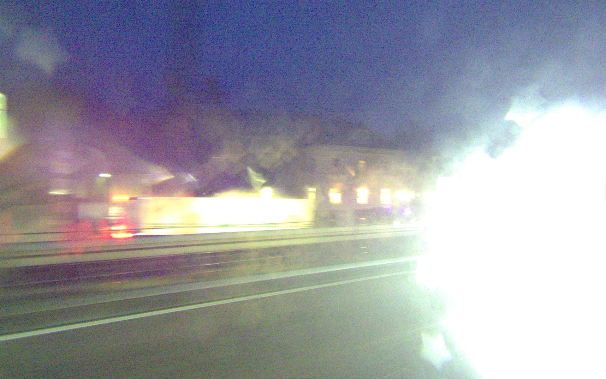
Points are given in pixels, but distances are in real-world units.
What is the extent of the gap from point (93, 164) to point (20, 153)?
1557 centimetres

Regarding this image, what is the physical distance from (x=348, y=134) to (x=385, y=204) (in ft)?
37.6

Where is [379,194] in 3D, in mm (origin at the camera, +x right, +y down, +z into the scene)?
(10813, 340, 45557)

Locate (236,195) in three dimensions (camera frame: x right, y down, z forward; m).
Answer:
(-5.71, 0.27, 25.82)

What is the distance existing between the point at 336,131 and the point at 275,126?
796 inches

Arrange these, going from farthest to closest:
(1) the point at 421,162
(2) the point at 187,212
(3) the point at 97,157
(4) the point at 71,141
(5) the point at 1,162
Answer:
(4) the point at 71,141 > (1) the point at 421,162 > (3) the point at 97,157 > (5) the point at 1,162 > (2) the point at 187,212

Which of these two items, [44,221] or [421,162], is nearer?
[44,221]

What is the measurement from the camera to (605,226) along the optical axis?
6.96 meters

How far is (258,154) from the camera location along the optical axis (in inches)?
1022

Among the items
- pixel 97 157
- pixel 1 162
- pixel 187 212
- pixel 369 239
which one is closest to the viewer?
pixel 369 239

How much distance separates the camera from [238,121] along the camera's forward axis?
25321 millimetres

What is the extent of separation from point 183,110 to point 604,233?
11.1 m

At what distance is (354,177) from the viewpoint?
1599 inches

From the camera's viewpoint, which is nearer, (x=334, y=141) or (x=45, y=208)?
(x=45, y=208)

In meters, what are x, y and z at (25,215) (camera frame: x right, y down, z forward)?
(-20.10, 1.62, 22.34)

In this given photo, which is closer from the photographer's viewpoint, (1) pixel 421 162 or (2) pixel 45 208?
(2) pixel 45 208

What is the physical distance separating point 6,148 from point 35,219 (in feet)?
16.6

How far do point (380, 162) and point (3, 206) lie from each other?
4018 cm

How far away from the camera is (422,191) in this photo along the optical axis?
172 ft

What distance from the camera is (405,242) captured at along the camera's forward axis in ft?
27.5

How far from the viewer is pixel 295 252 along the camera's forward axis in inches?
1042

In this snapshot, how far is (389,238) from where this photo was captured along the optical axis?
24.7 ft

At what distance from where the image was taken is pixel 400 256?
7614mm
